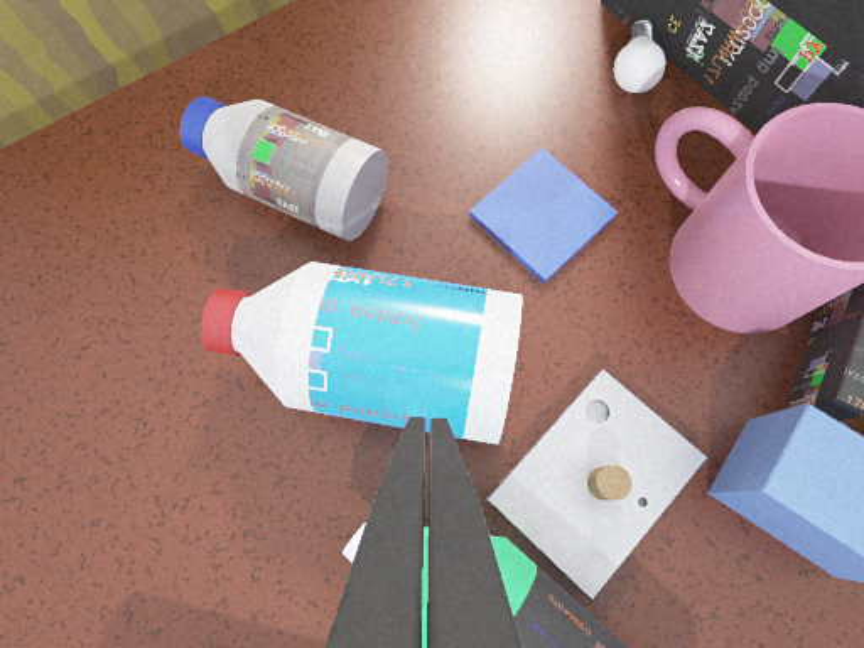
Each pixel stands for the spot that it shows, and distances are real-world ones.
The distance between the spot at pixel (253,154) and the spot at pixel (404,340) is 12.7 cm.
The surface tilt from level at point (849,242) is 90°.
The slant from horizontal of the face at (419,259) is 0°.
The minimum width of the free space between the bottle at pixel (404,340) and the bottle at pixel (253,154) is 2.2 cm.
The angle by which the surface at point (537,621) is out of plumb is 56°.
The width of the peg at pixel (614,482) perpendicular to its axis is 1.5 cm.
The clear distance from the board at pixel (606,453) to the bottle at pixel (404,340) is 1.6 cm.
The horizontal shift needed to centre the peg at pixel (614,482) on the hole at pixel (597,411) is 3.3 cm.
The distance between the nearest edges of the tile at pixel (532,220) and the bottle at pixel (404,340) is 3.2 cm.
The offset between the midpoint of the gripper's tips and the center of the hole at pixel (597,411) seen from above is 7.9 cm.
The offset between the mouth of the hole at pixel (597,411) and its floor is 0.5 cm.
